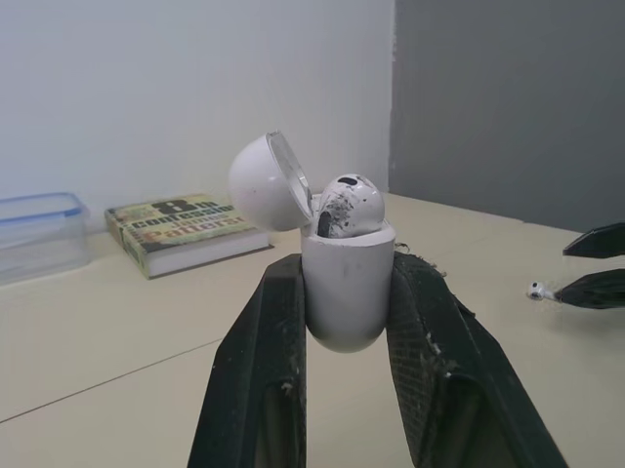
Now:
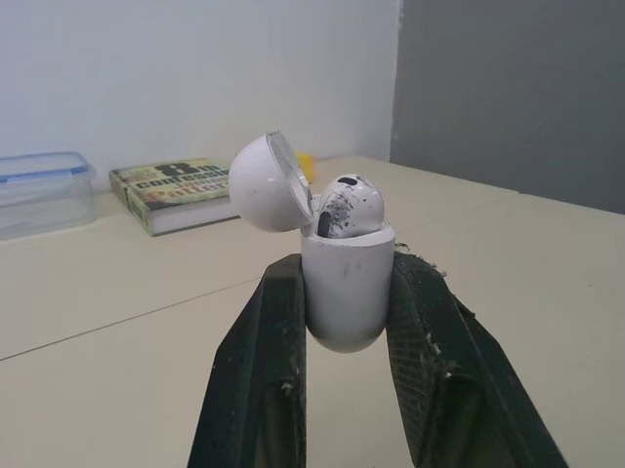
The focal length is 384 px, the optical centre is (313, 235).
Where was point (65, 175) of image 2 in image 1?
[58, 218]
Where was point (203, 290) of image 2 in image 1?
[203, 339]
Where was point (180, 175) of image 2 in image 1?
[177, 212]
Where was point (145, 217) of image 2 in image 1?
[142, 259]
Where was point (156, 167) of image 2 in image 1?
[153, 204]
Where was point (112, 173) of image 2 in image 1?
[108, 212]
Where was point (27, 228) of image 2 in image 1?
[18, 274]
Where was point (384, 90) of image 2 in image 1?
[380, 121]
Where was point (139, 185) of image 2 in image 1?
[135, 225]
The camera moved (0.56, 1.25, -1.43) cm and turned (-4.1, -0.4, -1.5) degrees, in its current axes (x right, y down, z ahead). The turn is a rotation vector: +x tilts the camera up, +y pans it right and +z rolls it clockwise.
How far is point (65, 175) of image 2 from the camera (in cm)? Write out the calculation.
Same point in image 1: (58, 218)
Lens distortion: small
Corrected for the turn = (58, 218) rotated by (4.1, 0.4, 1.5) degrees = (61, 184)
Parallax in y = 184 - 175 = 9 px, too small to triangulate
Depth ≈ 43.8 cm
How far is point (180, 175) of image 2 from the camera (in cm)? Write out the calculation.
Same point in image 1: (177, 212)
Lens distortion: small
Corrected for the turn = (177, 212) rotated by (4.1, 0.4, 1.5) degrees = (180, 181)
Parallax in y = 181 - 175 = 6 px, too small to triangulate
Depth ≈ 57.0 cm
